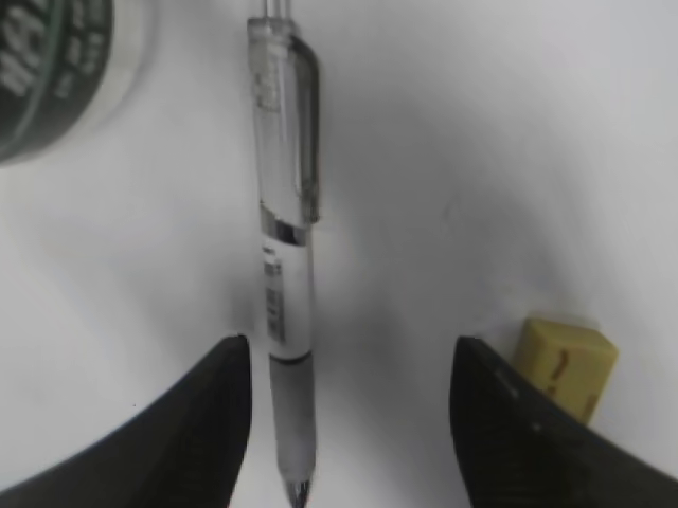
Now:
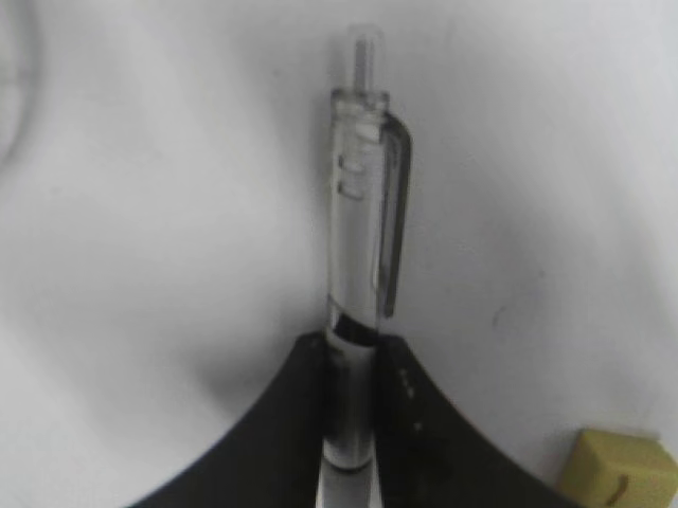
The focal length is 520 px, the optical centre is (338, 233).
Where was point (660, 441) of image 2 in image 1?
[600, 330]
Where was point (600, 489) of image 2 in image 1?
[544, 363]
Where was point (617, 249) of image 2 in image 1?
[551, 148]
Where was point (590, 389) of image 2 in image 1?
[535, 279]
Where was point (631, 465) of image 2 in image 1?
[571, 342]
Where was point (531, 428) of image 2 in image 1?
[485, 315]
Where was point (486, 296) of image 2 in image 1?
[444, 191]
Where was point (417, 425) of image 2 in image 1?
on the gripper
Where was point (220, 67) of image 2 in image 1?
out of view
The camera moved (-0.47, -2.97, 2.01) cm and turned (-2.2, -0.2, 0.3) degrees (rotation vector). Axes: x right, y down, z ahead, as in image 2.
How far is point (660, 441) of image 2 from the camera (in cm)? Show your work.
Match in image 1: (600, 330)
Lens distortion: small
Corrected for the turn = (600, 330) rotated by (2.2, 0.2, -0.3) degrees = (601, 308)
Shift in y = 308 - 441 = -133 px
Pixels from centre = 308 - 233 = 75 px
Depth = (focal length × move down - pixels from centre × move ahead) / shift = (520 × (-2.97) - 75 × 2.01) / (-133) = (-1544.4 - 150.75) / (-133) = -1695.15 / (-133) = 12.7 cm
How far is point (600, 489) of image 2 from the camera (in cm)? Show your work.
Match in image 1: (544, 363)
Lens distortion: small
Corrected for the turn = (544, 363) rotated by (2.2, 0.2, -0.3) degrees = (545, 341)
Shift in y = 341 - 489 = -148 px
Pixels from centre = 341 - 233 = 108 px
Depth = (focal length × move down - pixels from centre × move ahead) / shift = (520 × (-2.97) - 108 × 2.01) / (-148) = (-1544.4 - 217.08) / (-148) = -1761.48 / (-148) = 11.9 cm
